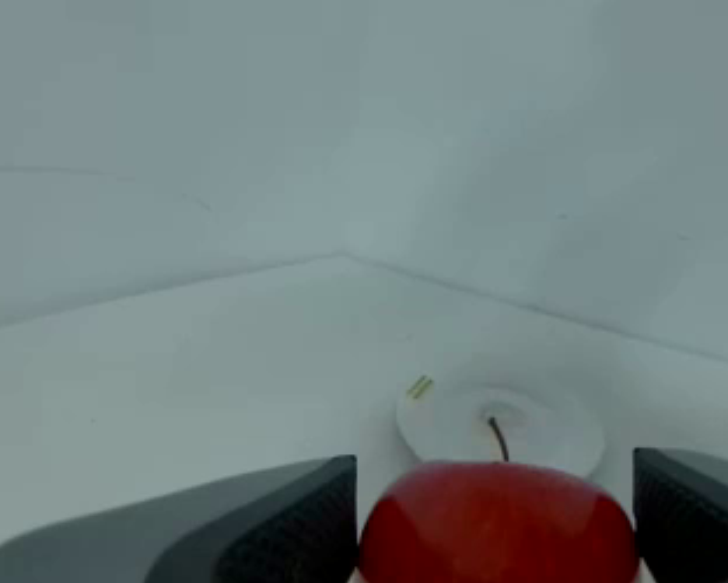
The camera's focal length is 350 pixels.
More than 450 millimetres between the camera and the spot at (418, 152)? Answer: yes
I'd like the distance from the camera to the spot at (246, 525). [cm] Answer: The spot at (246, 525) sits 6.9 centimetres from the camera.
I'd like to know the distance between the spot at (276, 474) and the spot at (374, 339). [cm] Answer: The distance of the spot at (276, 474) from the spot at (374, 339) is about 28.3 centimetres.
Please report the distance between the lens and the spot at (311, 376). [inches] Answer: The camera sees the spot at (311, 376) at a depth of 11.9 inches.
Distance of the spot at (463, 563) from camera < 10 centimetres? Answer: yes
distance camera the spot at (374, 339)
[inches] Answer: The estimated depth of the spot at (374, 339) from the camera is 14.8 inches.
